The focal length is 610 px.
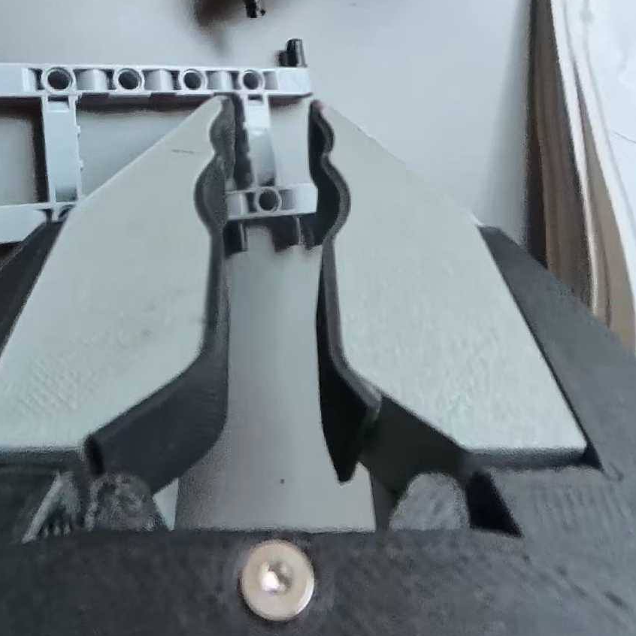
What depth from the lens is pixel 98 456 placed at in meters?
0.068

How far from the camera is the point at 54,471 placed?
0.066 metres

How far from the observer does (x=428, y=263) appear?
90 mm

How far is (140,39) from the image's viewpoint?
0.140 metres

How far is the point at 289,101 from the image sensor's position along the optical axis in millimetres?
160

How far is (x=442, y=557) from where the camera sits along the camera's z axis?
2.33 inches

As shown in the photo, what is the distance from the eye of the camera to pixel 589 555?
6.5 cm

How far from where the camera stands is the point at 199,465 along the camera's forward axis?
153 mm

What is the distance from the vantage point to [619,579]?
0.207 feet
